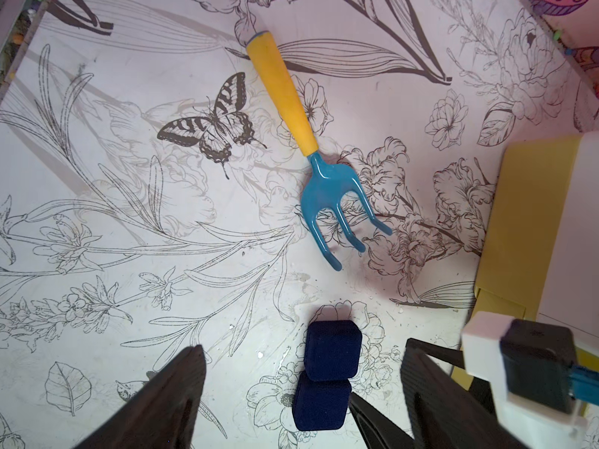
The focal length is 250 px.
Can you confirm the jaws are lined up with the blue-and-yellow fork located at (327, 195) to within 5 centimetres? Reply YES or NO.
=> YES
What is the remaining forward travel for the fingers to reach the blue-and-yellow fork located at (327, 195)? Reply in plain English.
=> Around 18.1 centimetres forward.
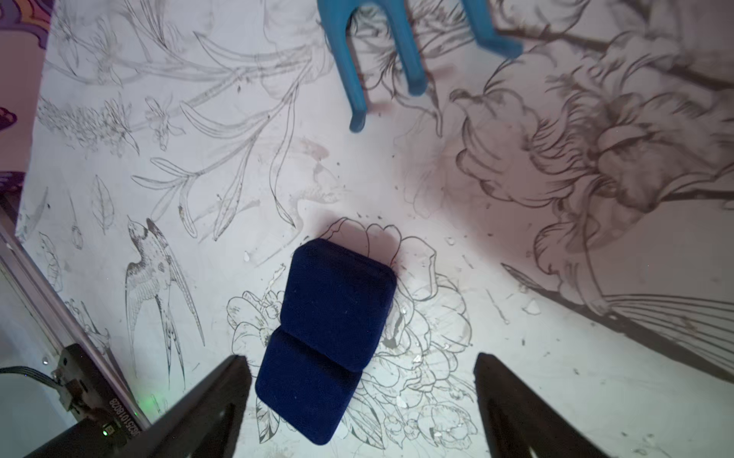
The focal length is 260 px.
What is the remaining forward travel for the fingers to reach the brooch boxes located at (337, 305)? Reply in plain English.
=> Around 4.0 centimetres forward.
